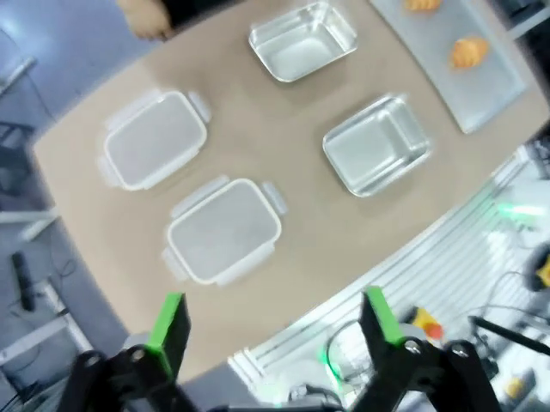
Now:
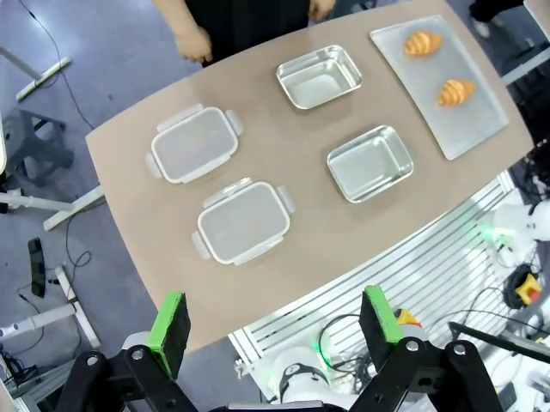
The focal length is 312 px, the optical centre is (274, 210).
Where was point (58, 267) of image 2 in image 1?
[44, 279]
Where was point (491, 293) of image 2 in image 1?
[511, 278]
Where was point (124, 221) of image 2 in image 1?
[84, 242]
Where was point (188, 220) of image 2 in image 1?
[156, 234]
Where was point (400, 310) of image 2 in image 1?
[415, 308]
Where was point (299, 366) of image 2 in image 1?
[307, 389]
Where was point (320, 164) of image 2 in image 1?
[314, 149]
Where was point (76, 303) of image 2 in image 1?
[67, 315]
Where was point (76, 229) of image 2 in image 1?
[58, 237]
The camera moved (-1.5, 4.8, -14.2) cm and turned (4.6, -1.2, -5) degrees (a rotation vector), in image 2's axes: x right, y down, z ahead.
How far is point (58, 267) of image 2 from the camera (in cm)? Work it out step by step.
In image 1: (44, 279)
Lens distortion: too large to triangulate
Depth ≈ 153.0 cm
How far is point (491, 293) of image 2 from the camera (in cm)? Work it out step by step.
In image 1: (511, 278)
Lens distortion: too large to triangulate
Depth ≈ 83.9 cm
